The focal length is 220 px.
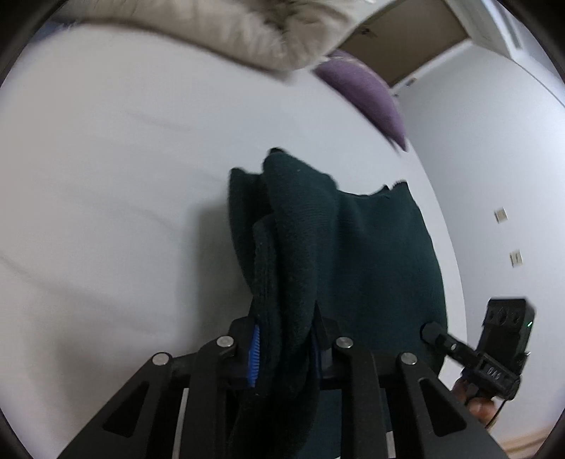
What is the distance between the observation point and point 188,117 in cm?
19.1

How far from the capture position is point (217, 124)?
21.2 centimetres

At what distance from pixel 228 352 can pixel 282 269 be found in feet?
0.155

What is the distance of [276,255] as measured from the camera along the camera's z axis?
10.6cm

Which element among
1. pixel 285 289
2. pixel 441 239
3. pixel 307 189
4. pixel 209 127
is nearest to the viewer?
pixel 285 289

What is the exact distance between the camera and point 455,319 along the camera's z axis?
49.7cm

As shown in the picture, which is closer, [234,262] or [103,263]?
[103,263]

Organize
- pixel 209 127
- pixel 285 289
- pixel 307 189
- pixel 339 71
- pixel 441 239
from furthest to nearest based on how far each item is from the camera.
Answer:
pixel 441 239 → pixel 339 71 → pixel 209 127 → pixel 307 189 → pixel 285 289

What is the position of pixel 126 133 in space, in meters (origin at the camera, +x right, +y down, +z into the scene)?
(-0.146, -0.098, 0.144)

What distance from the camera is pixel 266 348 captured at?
9.0cm

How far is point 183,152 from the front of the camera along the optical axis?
0.578 feet

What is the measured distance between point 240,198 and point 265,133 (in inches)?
6.34

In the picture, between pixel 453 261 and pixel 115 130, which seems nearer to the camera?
pixel 115 130

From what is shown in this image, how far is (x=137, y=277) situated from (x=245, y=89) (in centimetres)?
29.2

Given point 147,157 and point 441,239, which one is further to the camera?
point 441,239

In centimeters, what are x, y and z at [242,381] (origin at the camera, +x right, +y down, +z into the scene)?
(-1.4, 4.8, 6.1)

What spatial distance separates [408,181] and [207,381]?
728mm

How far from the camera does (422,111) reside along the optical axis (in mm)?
1705

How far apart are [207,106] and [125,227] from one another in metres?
0.174

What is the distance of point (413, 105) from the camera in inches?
72.28

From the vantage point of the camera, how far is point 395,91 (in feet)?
7.025

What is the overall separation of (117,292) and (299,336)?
0.121m

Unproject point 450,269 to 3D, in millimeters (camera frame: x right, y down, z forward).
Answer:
(585, 107, 591)
